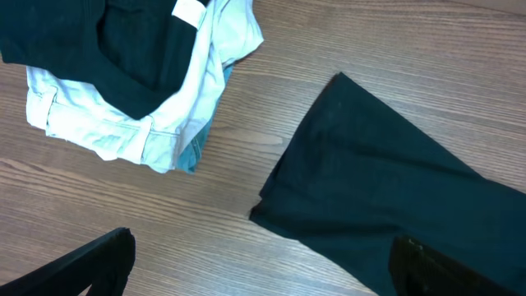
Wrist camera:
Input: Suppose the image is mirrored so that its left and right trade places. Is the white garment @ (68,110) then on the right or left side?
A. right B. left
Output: A. right
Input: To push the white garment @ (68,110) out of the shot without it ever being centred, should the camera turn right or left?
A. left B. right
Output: B. right
